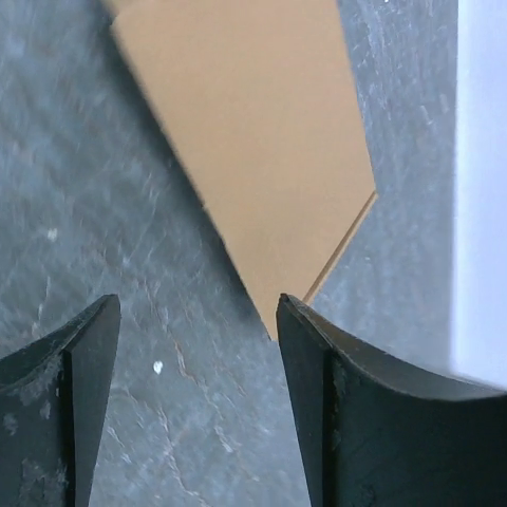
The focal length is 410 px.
<question>The cardboard near x=245, y=79 is on the left or the right of the end effector?</question>
<answer>right</answer>
